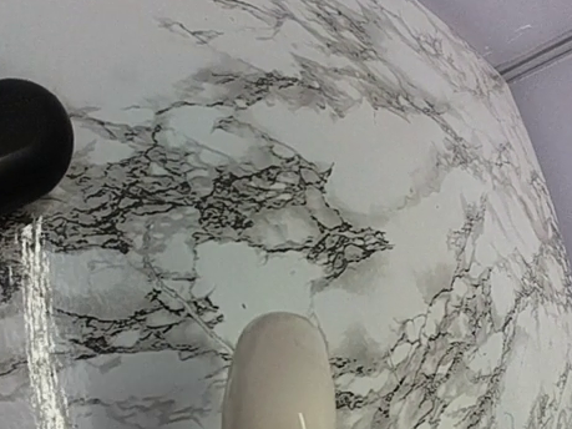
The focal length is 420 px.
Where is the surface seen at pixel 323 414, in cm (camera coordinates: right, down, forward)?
(0.7, 3.7, 7.1)

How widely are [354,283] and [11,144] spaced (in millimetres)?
160

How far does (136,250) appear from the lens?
0.134 m

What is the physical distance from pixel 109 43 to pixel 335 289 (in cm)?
14.7

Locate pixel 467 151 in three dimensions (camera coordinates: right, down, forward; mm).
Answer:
(176, -62, 380)

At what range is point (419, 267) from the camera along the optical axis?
24.7cm

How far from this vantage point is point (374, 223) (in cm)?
23.0

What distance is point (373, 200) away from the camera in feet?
0.775

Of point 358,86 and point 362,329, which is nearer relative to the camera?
point 362,329

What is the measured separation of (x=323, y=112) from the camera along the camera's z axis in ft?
0.765

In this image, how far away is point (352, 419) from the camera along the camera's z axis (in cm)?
17.1

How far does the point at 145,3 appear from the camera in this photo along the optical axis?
17.4cm

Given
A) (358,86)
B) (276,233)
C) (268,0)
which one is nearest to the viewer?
(276,233)

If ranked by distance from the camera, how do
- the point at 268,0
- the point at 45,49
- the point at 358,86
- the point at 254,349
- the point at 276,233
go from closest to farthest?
the point at 254,349
the point at 45,49
the point at 276,233
the point at 268,0
the point at 358,86

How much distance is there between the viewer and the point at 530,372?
1.093ft

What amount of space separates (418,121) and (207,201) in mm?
221

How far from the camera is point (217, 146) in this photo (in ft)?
0.568

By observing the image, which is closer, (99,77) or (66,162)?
(66,162)

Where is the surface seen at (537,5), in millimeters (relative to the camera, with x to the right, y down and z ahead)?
(409, -345, 546)

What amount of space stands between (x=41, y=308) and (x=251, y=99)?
0.439ft

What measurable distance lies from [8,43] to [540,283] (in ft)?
1.715

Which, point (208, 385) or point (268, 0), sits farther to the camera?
point (268, 0)

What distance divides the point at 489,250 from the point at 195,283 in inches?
11.18
